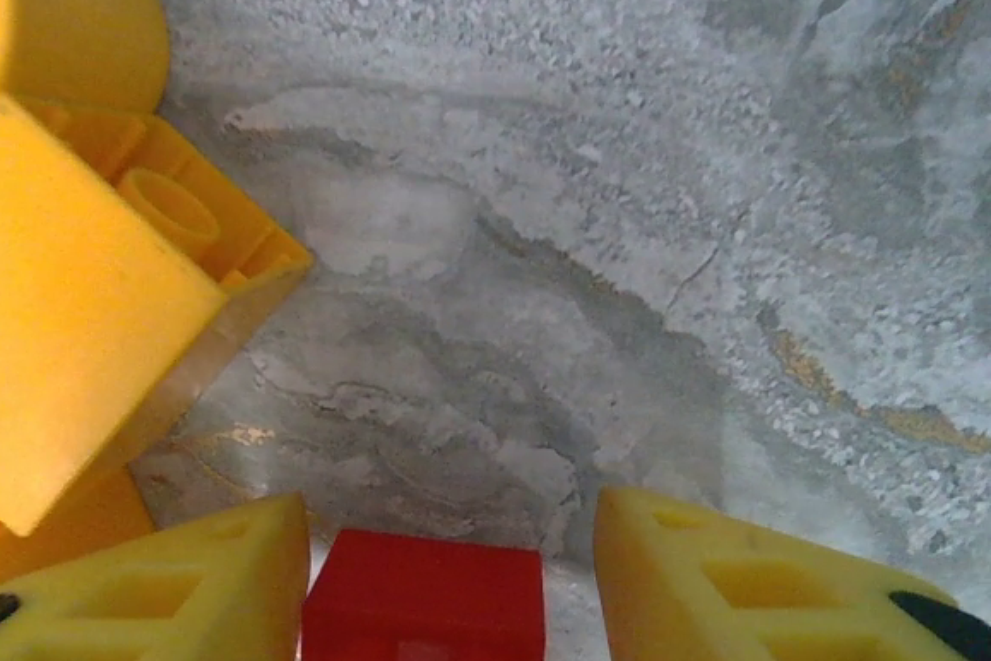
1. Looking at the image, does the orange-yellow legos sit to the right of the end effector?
No.
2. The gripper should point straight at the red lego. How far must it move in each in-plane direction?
4 millimetres left / 6 millimetres down.
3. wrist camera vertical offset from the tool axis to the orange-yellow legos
37 millimetres up.
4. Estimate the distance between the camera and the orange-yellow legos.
Approximately 70 millimetres.
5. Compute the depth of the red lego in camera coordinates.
Approximately 87 millimetres.
